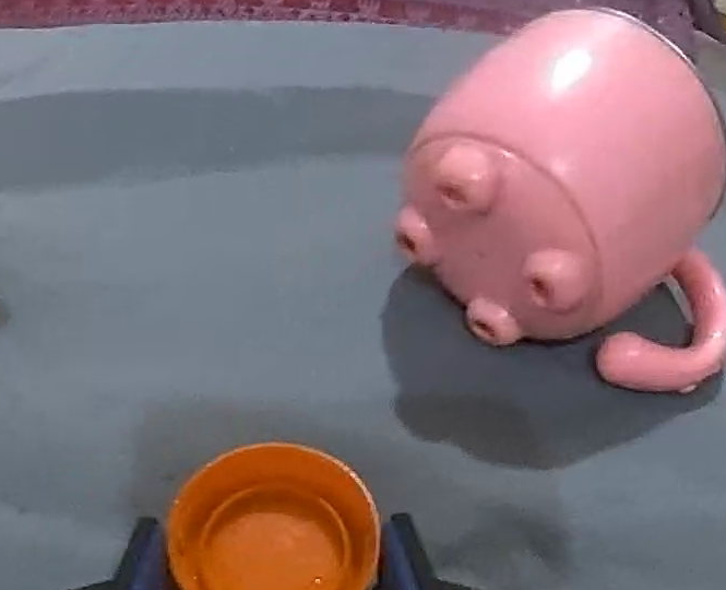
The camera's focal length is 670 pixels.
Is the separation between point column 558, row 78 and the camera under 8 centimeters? no
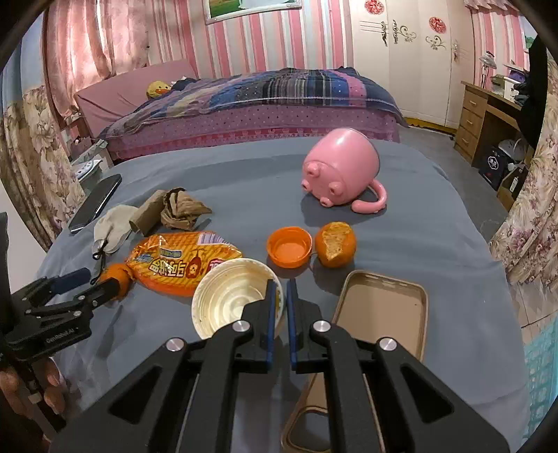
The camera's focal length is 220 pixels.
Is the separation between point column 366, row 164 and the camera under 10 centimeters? no
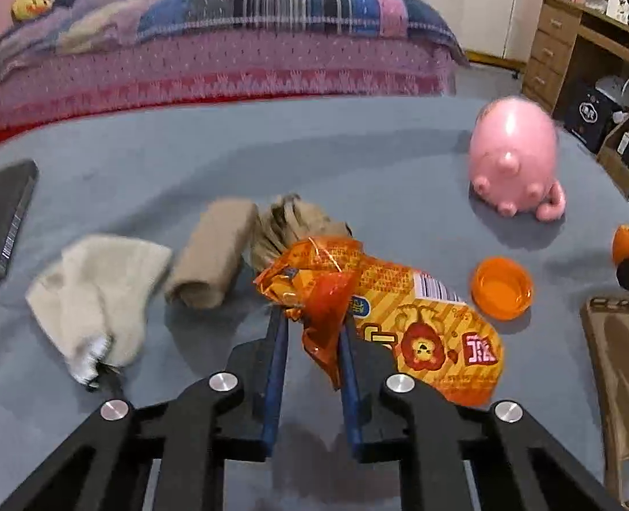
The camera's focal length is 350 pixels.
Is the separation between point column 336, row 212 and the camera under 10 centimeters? no
